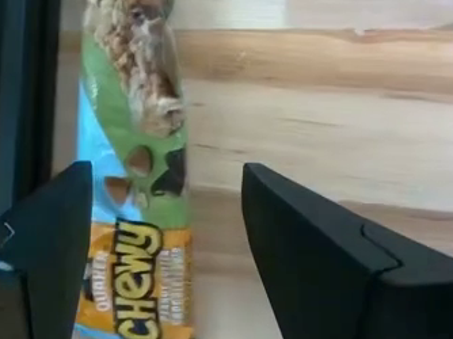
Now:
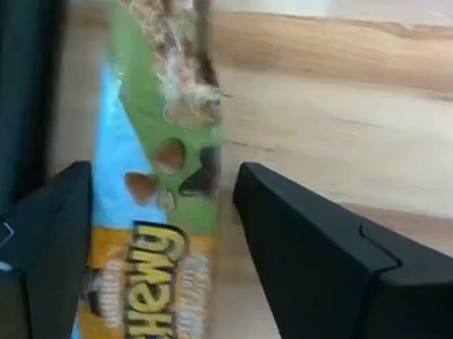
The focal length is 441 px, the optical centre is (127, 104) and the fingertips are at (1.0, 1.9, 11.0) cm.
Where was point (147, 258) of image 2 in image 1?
[129, 250]
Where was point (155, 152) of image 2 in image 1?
[127, 158]
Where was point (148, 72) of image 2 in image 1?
[115, 89]
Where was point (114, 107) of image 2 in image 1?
[90, 120]
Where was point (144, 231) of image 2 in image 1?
[124, 227]
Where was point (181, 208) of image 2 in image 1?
[153, 206]
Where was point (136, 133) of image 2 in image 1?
[110, 142]
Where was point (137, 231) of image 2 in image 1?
[118, 227]
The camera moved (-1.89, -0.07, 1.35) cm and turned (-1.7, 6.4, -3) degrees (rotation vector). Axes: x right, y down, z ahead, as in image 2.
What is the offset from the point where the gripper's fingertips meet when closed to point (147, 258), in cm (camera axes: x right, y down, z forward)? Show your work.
In image 1: (129, 250)
Lens distortion: small
With the camera's turn undone = (129, 250) rotated by (1.7, -6.4, 3) degrees = (72, 235)
Disparity in x = 72 - 147 = -75 px
Pixels from centre = 72 - 127 = -55 px
Depth = (focal length * move right - pixels from centre * move ahead) / disparity = (441 * (-1.89) - (-55) * 1.35) / (-75) = (-833.49 - (-74.25)) / (-75) = -759.24 / (-75) = 10.1 cm
Right of the camera = (x - centre x) * depth / focal length = (147 - 127) * 10.1 / 441 = 0.5 cm
Down from the camera = (y - centre y) * depth / focal length = (258 - 104) * 10.1 / 441 = 3.5 cm
From the fingertips = (right, down, depth) - fingertips = (0.5, 3.5, 10.1) - (1.0, 1.9, 11.0) = (-0.5, 1.6, -0.9) cm
Between the fingers? maybe
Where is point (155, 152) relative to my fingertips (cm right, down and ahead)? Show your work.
In image 1: (127, 158)
Lens distortion: small
With the camera's turn undone = (127, 158) rotated by (1.7, -6.4, 3) degrees = (75, 144)
Disparity in x = 75 - 155 = -80 px
Pixels from centre = 75 - 127 = -52 px
Depth = (focal length * move right - pixels from centre * move ahead) / disparity = (441 * (-1.89) - (-52) * 1.35) / (-80) = (-833.49 - (-70.2)) / (-80) = -763.29 / (-80) = 9.5 cm
Right of the camera = (x - centre x) * depth / focal length = (155 - 127) * 9.5 / 441 = 0.6 cm
Down from the camera = (y - centre y) * depth / focal length = (152 - 104) * 9.5 / 441 = 1.0 cm
From the fingertips = (right, down, depth) - fingertips = (0.6, 1.0, 9.5) - (1.0, 1.9, 11.0) = (-0.4, -0.9, -1.5) cm
Between the fingers? maybe
